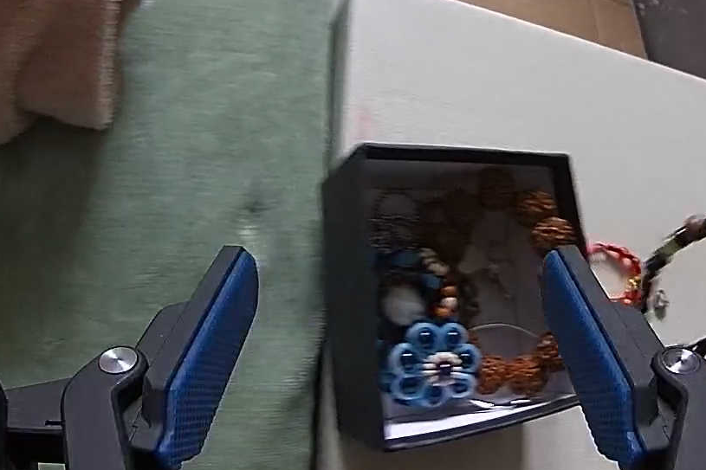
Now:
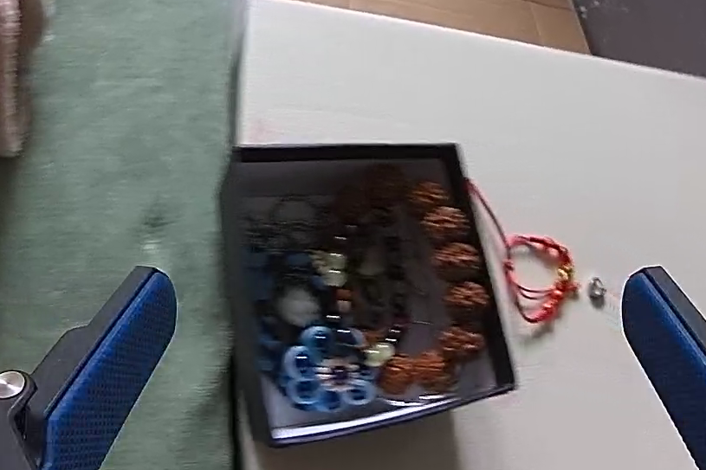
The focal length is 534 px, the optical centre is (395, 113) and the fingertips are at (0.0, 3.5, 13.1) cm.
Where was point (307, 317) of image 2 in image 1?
[411, 316]
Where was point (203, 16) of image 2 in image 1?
out of view
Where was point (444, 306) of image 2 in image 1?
[542, 313]
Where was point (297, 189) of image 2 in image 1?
[405, 185]
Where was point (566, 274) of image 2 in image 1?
[636, 284]
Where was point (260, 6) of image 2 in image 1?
out of view
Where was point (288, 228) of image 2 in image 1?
[390, 223]
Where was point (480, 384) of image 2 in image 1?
[562, 391]
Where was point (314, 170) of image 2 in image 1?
[430, 169]
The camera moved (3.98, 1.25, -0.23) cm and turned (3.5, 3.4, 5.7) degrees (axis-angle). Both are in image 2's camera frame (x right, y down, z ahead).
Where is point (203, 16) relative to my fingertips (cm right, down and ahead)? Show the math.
In image 1: out of view, so can't triangulate
Depth: about 29.5 cm
Right of the camera: about -11.3 cm
Down from the camera: about -5.7 cm
From the fingertips = (right, down, depth) - fingertips = (-11.3, -5.7, 29.5) - (0.0, 3.5, 13.1) = (-11.3, -9.2, 16.4) cm
Between the fingers? no
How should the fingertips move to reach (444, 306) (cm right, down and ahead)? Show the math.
In image 1: (542, 313)
Lens distortion: too large to triangulate
Depth: about 21.3 cm
Right of the camera: about 2.1 cm
Down from the camera: about 8.1 cm
From the fingertips = (right, down, depth) - fingertips = (2.1, 8.1, 21.3) - (0.0, 3.5, 13.1) = (2.1, 4.6, 8.2) cm
Between the fingers? no
